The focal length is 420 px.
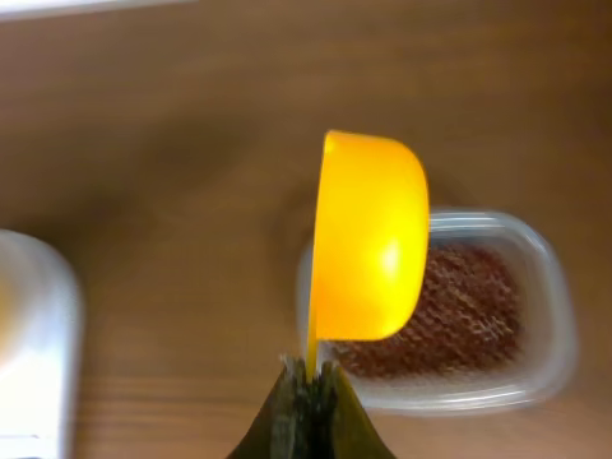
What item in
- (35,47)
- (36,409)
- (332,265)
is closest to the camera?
(332,265)

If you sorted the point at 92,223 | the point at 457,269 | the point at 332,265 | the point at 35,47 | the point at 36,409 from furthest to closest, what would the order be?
the point at 35,47 > the point at 92,223 > the point at 36,409 > the point at 457,269 > the point at 332,265

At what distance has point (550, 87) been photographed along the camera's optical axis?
0.372 m

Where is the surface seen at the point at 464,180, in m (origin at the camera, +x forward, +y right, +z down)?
(0.355, 0.138, -0.043)

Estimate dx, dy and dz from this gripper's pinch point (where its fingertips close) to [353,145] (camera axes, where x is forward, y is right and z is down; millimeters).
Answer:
(17, 10, -57)

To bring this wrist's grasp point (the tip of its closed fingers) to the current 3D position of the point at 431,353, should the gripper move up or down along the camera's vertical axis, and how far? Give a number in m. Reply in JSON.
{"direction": "down", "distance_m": 0.051}

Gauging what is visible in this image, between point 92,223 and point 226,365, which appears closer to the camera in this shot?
point 226,365

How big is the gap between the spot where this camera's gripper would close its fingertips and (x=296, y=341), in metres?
0.244

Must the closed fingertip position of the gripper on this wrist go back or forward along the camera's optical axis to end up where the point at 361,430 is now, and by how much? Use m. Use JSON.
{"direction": "back", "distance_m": 0.032}

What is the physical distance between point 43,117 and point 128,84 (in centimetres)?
9.1

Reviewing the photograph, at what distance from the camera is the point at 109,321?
0.353 m

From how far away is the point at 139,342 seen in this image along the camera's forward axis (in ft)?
1.134

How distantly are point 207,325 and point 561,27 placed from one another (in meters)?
0.431

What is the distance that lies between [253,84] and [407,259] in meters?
0.347

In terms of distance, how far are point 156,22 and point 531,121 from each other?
390mm

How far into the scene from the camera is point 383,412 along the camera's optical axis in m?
0.310

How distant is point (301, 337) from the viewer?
0.332m

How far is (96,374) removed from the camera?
342 mm

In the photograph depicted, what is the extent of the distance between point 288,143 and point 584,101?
272mm

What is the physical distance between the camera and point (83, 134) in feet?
1.348

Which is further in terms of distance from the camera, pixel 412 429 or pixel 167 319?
pixel 167 319

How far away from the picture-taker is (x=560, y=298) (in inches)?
9.78

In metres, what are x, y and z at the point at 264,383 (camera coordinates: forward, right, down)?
(0.326, -0.032, 0.121)

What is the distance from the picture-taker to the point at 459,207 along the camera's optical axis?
349 millimetres

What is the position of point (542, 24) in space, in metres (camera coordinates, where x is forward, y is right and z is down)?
(0.392, 0.230, -0.199)

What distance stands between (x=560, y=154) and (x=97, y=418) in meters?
0.445
